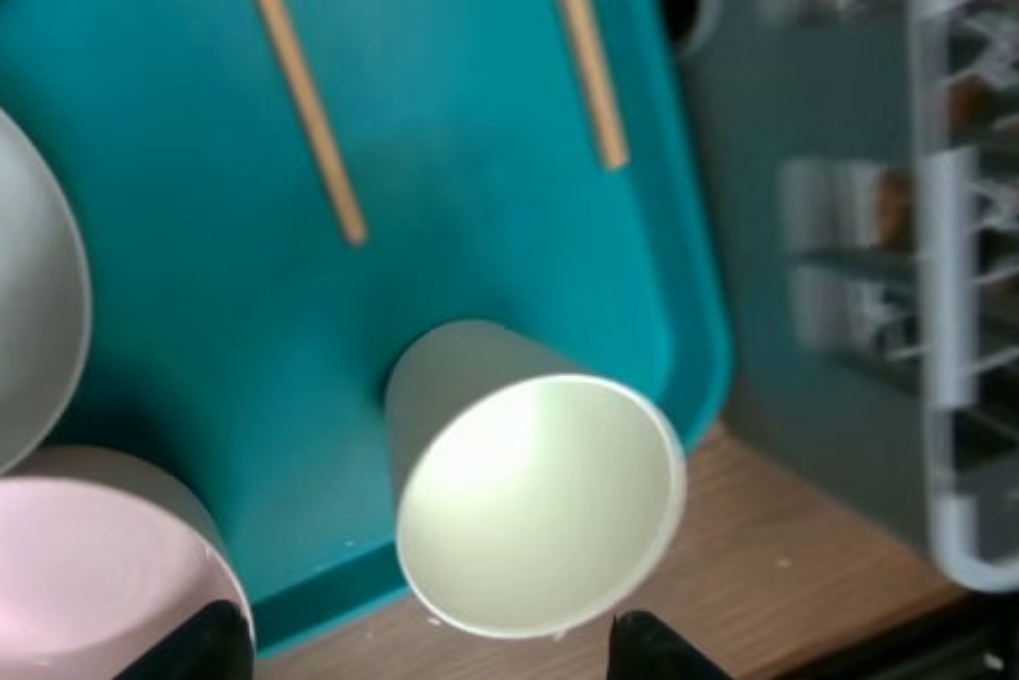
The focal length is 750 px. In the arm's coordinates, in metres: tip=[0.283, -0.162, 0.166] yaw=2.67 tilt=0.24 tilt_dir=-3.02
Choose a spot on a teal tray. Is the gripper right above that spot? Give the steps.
Teal tray: at (259, 319)
Where the gripper would land: (331, 322)
Error right in the image ~ -0.024 m
Error up in the image ~ 0.002 m
Image right, in the arm's axes = (cos(yaw), sin(yaw)) = (cos(2.67), sin(2.67)) = (-0.891, 0.454)
Image up, in the arm's axes = (-sin(yaw), cos(yaw)) = (-0.454, -0.891)
Move = error right * image right + error up * image up = -0.024 * (-0.891, 0.454) + 0.002 * (-0.454, -0.891) = (0.020, -0.013) m
New position = tip + move = (0.283, -0.162) + (0.020, -0.013) = (0.303, -0.175) m
Length of the move = sqrt(0.020**2 + (-0.013)**2) = 0.024 m
Lined up (within 0.02 m)? 0.024 >= 0.02, so no
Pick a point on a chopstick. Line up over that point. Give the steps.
Chopstick: at (330, 170)
Where the gripper would land: (331, 322)
Error right in the image ~ 0.001 m
Error up in the image ~ 0.050 m
Image right, in the arm's axes = (cos(yaw), sin(yaw)) = (cos(2.67), sin(2.67)) = (-0.891, 0.454)
Image up, in the arm's axes = (-sin(yaw), cos(yaw)) = (-0.454, -0.891)
Move = error right * image right + error up * image up = 0.001 * (-0.891, 0.454) + 0.050 * (-0.454, -0.891) = (-0.024, -0.044) m
New position = tip + move = (0.283, -0.162) + (-0.024, -0.044) = (0.259, -0.206) m
Length of the move = sqrt((-0.024)**2 + (-0.044)**2) = 0.050 m
Lined up already (within 0.02 m)? 0.050 >= 0.02, so no
